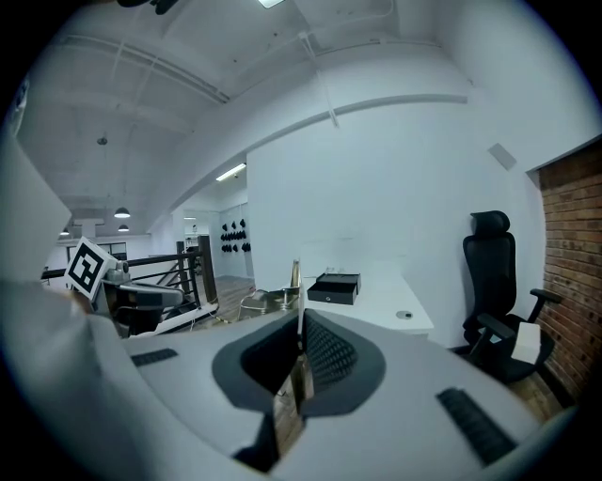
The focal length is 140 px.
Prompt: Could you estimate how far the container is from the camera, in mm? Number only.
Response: 764

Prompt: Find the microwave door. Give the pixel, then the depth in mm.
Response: no microwave door in this image

